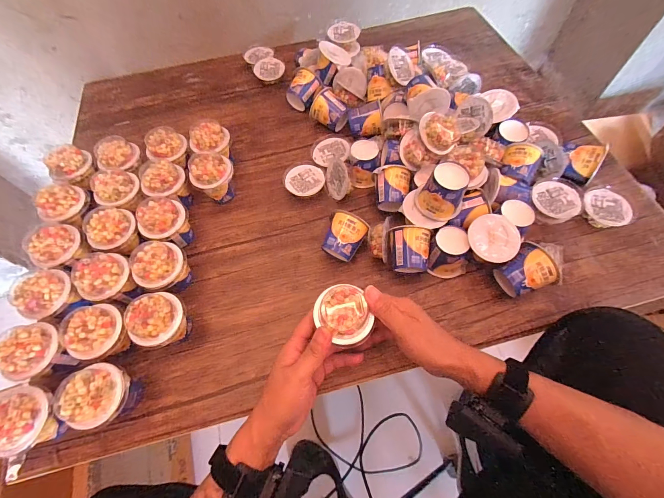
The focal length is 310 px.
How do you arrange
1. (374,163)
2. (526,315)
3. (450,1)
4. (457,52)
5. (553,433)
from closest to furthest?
(553,433) < (526,315) < (374,163) < (457,52) < (450,1)

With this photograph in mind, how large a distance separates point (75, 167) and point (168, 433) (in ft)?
1.488

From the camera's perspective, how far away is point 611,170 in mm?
556

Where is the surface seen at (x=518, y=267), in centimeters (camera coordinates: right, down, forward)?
(25.1, 2.5, 41.6)

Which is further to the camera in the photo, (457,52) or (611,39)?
(611,39)

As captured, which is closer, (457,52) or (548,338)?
(548,338)

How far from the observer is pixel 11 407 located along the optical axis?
34.6cm

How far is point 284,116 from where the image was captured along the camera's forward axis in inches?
25.68

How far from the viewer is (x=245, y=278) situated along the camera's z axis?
0.487 metres

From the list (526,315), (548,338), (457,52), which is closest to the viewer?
(548,338)

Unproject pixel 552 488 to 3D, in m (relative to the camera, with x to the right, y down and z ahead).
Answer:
(0.243, 0.265, 0.342)

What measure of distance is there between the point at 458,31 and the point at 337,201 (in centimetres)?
59.2

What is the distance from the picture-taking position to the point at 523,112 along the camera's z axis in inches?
25.04

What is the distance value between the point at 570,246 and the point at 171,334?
1.932ft

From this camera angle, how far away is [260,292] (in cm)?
47.6

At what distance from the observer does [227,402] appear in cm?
40.8

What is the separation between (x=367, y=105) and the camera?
0.562 metres

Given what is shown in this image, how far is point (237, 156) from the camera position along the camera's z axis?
60.2cm

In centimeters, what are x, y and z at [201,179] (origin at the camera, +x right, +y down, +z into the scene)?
(-20.7, -11.0, 48.7)

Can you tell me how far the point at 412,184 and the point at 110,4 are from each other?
76.0cm

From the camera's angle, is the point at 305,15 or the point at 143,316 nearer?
the point at 143,316

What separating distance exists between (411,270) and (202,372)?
12.83 inches

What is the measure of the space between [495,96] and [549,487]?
1.881ft
